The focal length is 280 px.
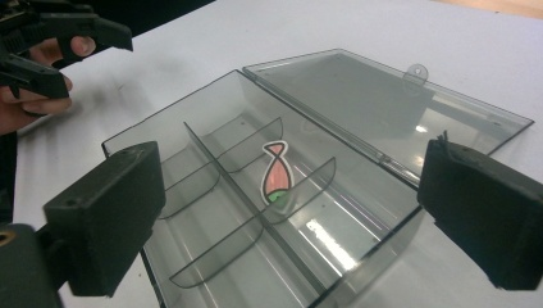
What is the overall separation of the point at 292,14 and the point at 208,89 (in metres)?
0.237

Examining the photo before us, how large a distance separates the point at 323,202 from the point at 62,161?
10.32 inches

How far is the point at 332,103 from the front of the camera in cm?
25.2

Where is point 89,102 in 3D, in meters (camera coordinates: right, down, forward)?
(-0.229, -0.065, 0.348)

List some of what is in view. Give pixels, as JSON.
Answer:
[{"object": "box", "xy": [359, 256]}]

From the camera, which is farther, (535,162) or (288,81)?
(288,81)

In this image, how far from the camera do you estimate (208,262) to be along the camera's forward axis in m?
0.156

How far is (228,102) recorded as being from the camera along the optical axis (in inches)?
9.91

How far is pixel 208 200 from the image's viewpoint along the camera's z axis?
20.4 cm

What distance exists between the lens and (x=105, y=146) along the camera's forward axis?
8.02 inches

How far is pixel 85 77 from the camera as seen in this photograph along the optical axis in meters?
0.398

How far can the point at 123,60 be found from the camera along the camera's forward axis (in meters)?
0.410

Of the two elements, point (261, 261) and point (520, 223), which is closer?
point (520, 223)

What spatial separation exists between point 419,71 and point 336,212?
168 mm

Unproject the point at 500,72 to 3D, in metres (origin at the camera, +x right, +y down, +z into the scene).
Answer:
(0.194, -0.069, 0.234)

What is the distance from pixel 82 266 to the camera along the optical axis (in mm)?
60

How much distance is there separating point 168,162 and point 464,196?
0.221m

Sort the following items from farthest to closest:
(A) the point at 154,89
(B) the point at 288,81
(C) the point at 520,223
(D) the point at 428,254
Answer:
(A) the point at 154,89
(B) the point at 288,81
(D) the point at 428,254
(C) the point at 520,223
